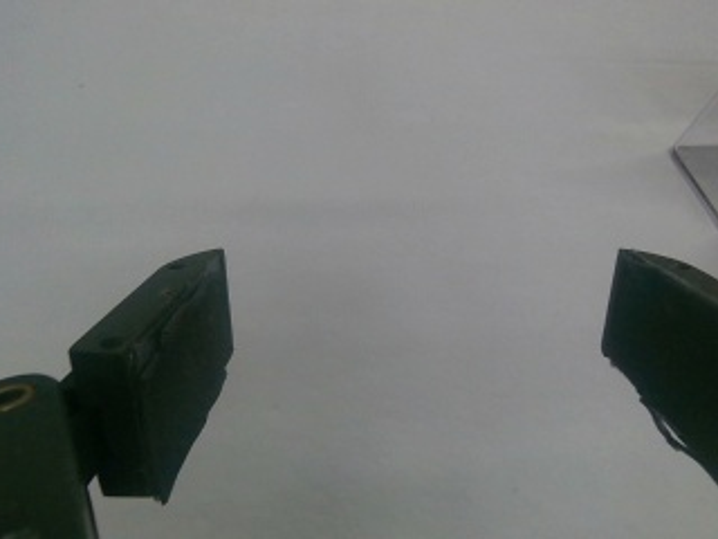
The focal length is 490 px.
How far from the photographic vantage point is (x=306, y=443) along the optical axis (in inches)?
5.58

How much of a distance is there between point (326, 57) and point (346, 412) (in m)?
0.180

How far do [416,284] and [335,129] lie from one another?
0.280ft

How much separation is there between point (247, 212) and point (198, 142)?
0.043 meters

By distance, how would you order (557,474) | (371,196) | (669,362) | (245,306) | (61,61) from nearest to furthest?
(669,362) < (557,474) < (245,306) < (371,196) < (61,61)

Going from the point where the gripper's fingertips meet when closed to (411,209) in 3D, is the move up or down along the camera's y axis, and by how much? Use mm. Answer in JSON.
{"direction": "up", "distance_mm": 26}

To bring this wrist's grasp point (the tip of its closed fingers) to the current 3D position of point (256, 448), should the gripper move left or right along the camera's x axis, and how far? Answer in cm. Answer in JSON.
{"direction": "left", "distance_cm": 4.1}

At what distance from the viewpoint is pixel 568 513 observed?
0.138 m

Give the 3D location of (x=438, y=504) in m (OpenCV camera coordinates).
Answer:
(0.023, 0.066, 0.136)

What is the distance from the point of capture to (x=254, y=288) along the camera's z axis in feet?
0.553

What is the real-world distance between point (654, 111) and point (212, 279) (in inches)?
10.28

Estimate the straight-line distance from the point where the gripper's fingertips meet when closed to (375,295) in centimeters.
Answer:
6.1

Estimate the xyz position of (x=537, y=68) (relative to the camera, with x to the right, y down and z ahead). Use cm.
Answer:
(9.7, -11.0, 26.3)

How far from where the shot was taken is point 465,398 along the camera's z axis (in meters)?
0.154

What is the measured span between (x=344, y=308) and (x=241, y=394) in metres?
0.044

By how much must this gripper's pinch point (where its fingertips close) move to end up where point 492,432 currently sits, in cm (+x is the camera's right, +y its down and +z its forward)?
(2.9, 4.8, 3.8)

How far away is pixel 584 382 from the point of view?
0.162 meters

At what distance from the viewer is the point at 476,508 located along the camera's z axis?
0.448 ft

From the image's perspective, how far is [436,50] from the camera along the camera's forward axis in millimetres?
261

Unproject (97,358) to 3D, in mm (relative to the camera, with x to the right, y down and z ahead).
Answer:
(-34, 12, 64)

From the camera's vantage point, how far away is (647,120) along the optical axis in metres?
0.249

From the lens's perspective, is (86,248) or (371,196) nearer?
(86,248)

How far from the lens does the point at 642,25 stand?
30.4cm

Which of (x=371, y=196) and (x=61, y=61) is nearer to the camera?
(x=371, y=196)

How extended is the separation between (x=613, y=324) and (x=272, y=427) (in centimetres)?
9.7

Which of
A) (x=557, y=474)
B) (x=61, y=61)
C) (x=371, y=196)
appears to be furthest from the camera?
(x=61, y=61)

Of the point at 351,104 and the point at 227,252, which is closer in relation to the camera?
the point at 227,252
